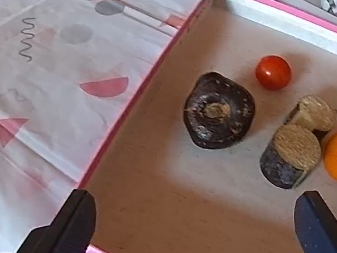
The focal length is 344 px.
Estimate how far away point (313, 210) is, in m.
0.10
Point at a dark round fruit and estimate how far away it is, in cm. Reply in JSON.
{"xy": [217, 109], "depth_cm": 21.9}
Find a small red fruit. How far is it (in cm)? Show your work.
Location: (274, 73)
Edge pixels: (273, 54), (273, 90)
Span in the image = 90 - 54 = 36 px
Physical span ≈ 2.9 cm
Distance from the camera = focal length × physical span / span in the image = 344 × 2.9 / 36 = 27.7 cm
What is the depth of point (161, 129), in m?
0.23
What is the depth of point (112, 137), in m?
0.19
